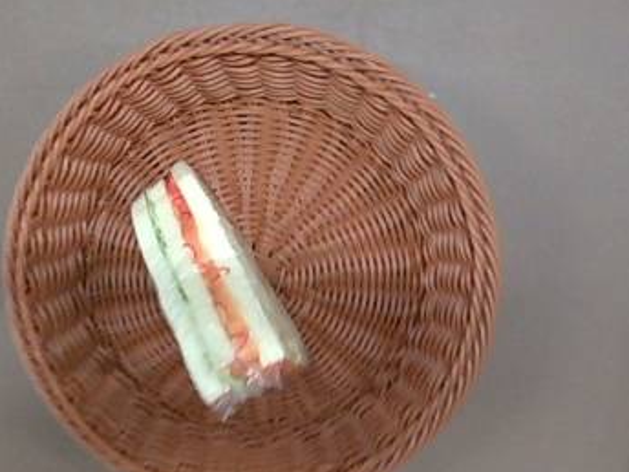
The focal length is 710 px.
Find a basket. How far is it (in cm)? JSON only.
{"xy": [337, 165], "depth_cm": 44.3}
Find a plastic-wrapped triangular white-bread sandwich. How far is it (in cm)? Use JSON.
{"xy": [238, 339], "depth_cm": 36.0}
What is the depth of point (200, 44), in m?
0.386
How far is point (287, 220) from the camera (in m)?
0.447
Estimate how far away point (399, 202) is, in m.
0.453
